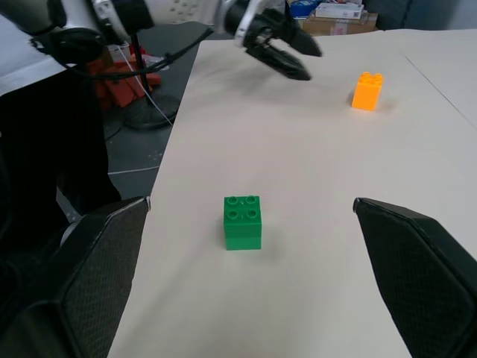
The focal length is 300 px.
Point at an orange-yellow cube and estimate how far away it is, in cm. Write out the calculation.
Pixel: (367, 91)
Edge pixels: (362, 109), (371, 74)
Span in the image = √((371 − 362)² + (109 − 74)²) = 36 px
Physical span ≈ 4.8 cm
Distance = focal length × physical span / span in the image = 300 × 4.8 / 36 = 40.0 cm
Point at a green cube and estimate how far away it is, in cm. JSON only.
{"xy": [243, 221], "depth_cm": 23.0}
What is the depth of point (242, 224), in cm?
23.0
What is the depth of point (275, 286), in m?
0.229
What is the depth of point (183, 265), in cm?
24.8
